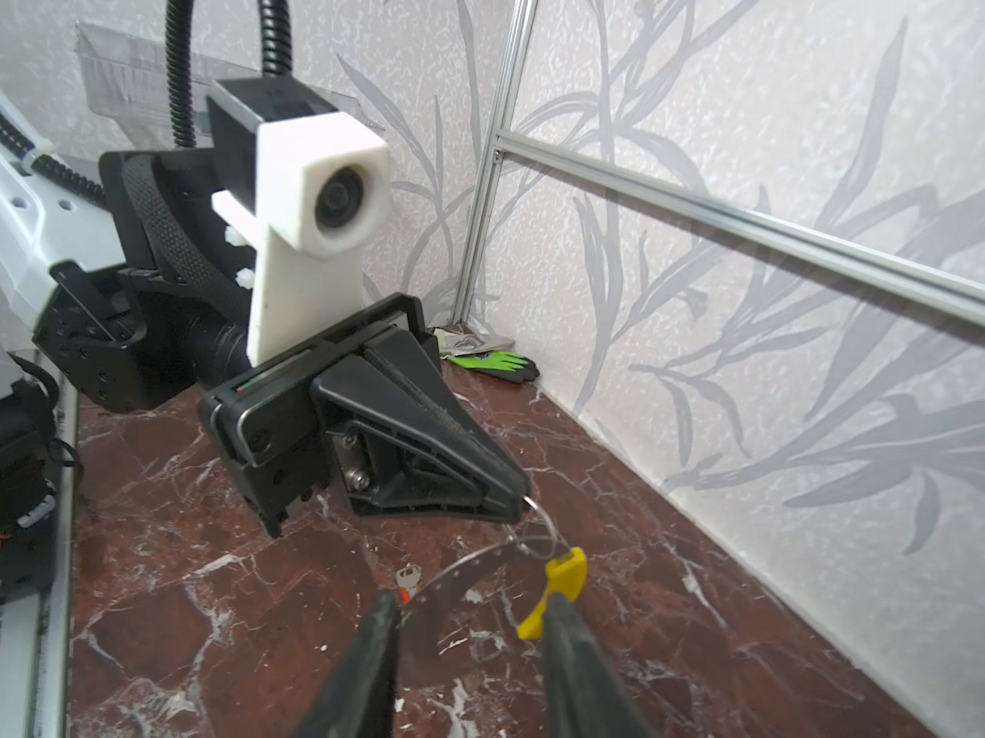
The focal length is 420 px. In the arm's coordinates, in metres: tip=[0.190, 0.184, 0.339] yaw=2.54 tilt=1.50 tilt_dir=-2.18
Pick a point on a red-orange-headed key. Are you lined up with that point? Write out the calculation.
Red-orange-headed key: at (408, 579)
Where the gripper would land if it went straight down: below the image
Offset right in the image: about 0.010 m
Offset up in the image: about 0.231 m
Image right, in the arm's axes = (cos(yaw), sin(yaw)) = (cos(2.54), sin(2.54)) = (-0.824, 0.566)
Image up, in the arm's axes = (-sin(yaw), cos(yaw)) = (-0.566, -0.824)
Move = offset right * image right + offset up * image up = 0.010 * (-0.824, 0.566) + 0.231 * (-0.566, -0.824) = (-0.139, -0.185) m
New position = tip + move = (0.190, 0.184) + (-0.139, -0.185) = (0.051, -0.001) m
Length of the move = sqrt((-0.139)^2 + (-0.185)^2) = 0.231 m
Lined up (within 0.02 m)? 0.231 >= 0.02, so no
